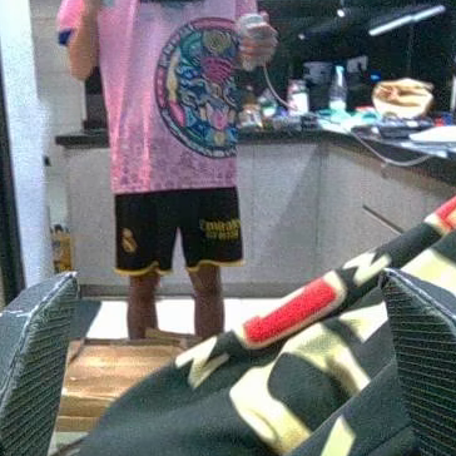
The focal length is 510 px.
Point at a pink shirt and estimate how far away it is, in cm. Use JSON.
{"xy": [167, 54], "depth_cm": 126.2}
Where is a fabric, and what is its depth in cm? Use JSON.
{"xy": [219, 239], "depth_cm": 137.6}
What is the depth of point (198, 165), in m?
1.30
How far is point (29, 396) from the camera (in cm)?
8.1
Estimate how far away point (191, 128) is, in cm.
128.6
